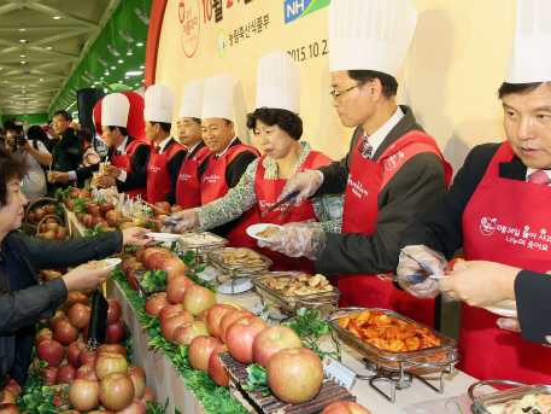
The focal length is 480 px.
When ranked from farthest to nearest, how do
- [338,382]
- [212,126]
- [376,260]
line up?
[212,126] > [376,260] > [338,382]

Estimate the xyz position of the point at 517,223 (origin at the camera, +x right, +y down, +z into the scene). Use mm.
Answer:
(785, 55, 1618)

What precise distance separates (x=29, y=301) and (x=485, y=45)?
7.81 ft

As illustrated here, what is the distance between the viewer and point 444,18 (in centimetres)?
269

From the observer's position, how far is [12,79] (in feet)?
78.3

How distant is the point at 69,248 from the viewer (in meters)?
2.47

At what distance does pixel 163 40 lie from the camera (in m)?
7.83

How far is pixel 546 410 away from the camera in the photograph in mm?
1096

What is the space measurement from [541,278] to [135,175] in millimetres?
4986

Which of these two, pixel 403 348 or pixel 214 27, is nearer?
pixel 403 348

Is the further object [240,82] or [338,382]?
[240,82]

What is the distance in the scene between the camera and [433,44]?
9.15ft

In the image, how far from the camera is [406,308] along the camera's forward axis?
223 cm

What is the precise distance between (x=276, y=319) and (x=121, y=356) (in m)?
0.72

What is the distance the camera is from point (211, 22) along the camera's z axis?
5740 mm

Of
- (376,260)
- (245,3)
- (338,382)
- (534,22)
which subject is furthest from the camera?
(245,3)

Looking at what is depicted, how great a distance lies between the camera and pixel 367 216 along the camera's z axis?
2.32 meters

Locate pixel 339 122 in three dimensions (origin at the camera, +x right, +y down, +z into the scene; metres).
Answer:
(0.48, -0.64, 3.68)

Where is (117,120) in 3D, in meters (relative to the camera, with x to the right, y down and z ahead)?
(-2.32, -1.28, 6.88)

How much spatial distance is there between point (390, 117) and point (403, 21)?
0.50m

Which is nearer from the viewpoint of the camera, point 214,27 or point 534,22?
point 534,22

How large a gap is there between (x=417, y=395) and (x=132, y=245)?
6.11ft

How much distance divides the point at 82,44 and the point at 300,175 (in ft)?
59.7
